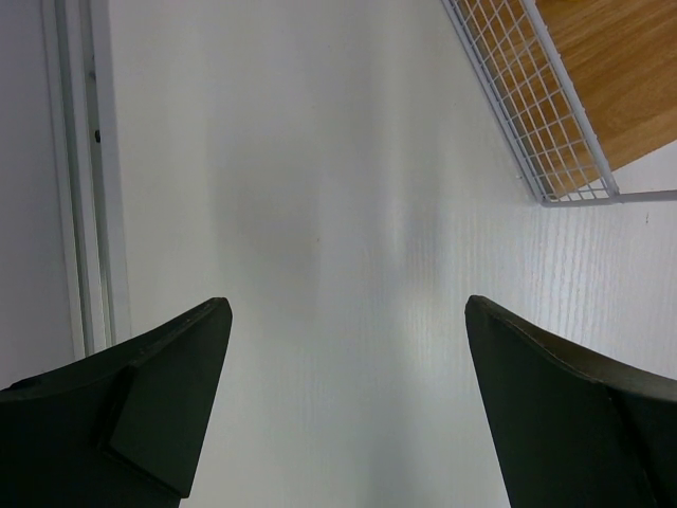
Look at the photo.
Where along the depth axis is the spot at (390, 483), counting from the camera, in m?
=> 0.292m
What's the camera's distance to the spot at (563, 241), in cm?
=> 26.7cm
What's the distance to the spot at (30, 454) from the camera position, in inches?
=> 2.3in
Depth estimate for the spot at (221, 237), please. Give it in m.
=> 0.280m
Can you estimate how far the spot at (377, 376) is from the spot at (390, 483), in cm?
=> 8.0cm
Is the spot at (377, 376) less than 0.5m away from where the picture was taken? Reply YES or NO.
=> YES
